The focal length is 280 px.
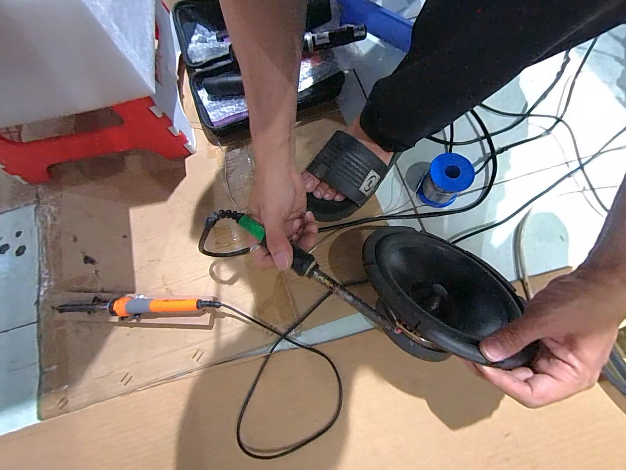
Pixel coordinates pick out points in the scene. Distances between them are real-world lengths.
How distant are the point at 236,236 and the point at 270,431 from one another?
0.28 meters

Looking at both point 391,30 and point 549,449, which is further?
point 391,30

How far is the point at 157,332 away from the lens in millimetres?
420

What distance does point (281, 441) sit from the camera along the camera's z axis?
0.37 m

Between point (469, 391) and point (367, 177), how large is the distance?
0.33 meters

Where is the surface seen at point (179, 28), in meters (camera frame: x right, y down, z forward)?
(-0.262, -0.407, 0.547)

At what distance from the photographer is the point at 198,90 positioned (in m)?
0.52

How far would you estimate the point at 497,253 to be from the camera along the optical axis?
438 mm

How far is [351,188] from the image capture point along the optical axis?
42.5cm

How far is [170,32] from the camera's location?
0.52 metres

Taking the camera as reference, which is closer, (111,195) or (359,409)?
(359,409)

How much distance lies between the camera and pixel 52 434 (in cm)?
38.6

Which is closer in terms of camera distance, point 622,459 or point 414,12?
point 622,459

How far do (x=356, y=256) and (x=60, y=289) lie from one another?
1.554ft

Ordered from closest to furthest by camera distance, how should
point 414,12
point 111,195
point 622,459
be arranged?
1. point 622,459
2. point 111,195
3. point 414,12

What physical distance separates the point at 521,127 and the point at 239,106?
0.51 m

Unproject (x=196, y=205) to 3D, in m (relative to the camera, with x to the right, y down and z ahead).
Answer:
(-0.202, -0.051, 0.483)

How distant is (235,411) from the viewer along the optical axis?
0.38m

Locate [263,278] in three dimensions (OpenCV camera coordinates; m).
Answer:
(-0.076, 0.068, 0.430)

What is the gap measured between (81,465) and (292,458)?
0.29 m

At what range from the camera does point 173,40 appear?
53.0cm

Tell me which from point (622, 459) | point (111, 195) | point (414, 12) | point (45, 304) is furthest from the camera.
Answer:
point (414, 12)
